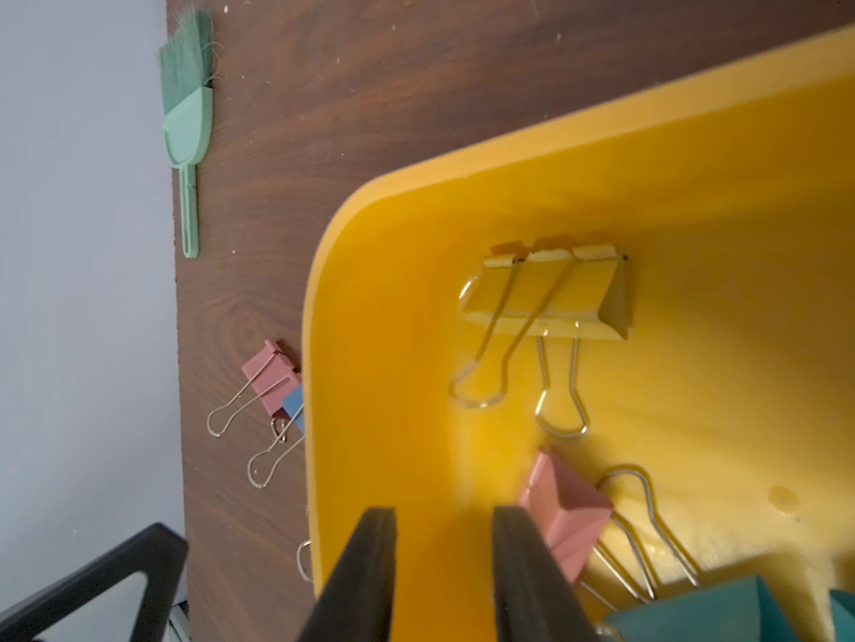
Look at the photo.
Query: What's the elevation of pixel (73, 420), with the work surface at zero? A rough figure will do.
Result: It's 9 centimetres up.
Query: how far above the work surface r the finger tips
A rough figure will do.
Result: The drop is 8 centimetres.
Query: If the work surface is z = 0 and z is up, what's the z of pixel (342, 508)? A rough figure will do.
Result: It's 6 centimetres up.
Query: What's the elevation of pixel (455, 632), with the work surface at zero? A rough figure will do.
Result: It's 3 centimetres up.
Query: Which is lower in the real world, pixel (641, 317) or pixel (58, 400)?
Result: It's pixel (641, 317).
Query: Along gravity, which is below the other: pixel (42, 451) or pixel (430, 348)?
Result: It's pixel (430, 348).
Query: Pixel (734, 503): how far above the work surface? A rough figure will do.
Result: It's 0 centimetres up.
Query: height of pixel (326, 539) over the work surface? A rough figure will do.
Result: Its height is 6 centimetres.
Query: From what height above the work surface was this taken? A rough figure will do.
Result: It's 14 centimetres up.
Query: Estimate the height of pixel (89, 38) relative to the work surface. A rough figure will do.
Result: Its height is 7 centimetres.
